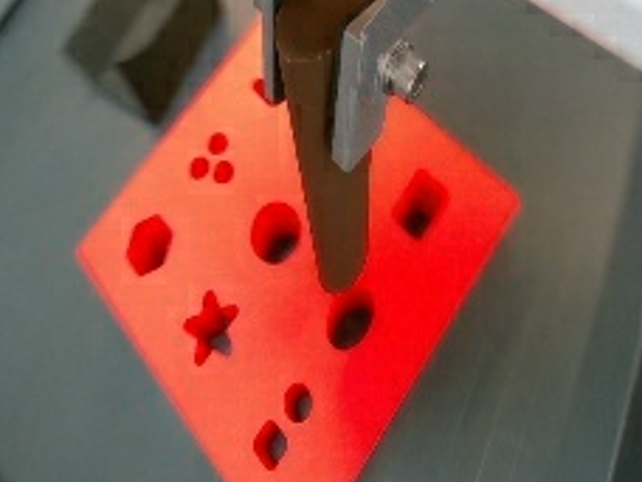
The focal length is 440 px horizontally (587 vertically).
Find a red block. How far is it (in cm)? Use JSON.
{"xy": [288, 387], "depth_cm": 27.8}
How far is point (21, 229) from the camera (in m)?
0.403
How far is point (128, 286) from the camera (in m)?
0.315
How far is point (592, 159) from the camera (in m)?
0.344
